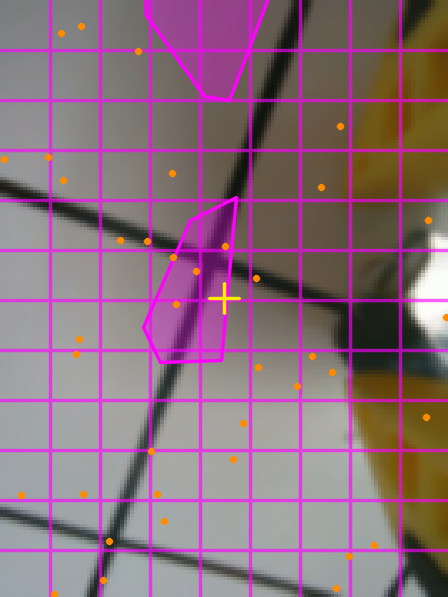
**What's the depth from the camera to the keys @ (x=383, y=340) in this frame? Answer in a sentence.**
It's about 100 millimetres away.

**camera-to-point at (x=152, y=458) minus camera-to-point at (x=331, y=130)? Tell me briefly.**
by 23 millimetres

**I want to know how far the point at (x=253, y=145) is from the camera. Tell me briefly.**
Around 90 millimetres.

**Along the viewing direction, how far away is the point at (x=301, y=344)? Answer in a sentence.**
I'd estimate 104 millimetres.

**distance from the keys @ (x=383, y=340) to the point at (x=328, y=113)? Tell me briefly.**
Roughly 60 millimetres in a straight line.

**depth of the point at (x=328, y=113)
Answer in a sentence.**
The point at (x=328, y=113) sits about 89 millimetres away.

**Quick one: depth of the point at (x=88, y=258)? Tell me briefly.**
About 97 millimetres.

